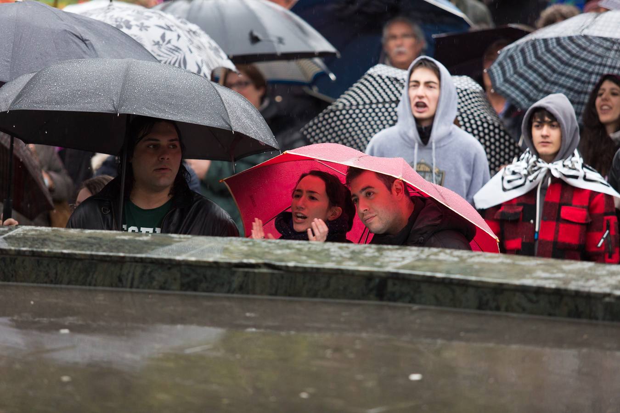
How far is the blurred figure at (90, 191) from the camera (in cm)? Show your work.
Edge pixels: (73, 206), (112, 177)
Actual size ≈ 31.9 cm
Apparent size = √((112 - 73)² + (206 - 177)²) = 49 px
Focal length ≈ 2120 px
Distance = focal length · actual size / apparent size = 2120 · 31.9 / 49 = 1380.2 cm
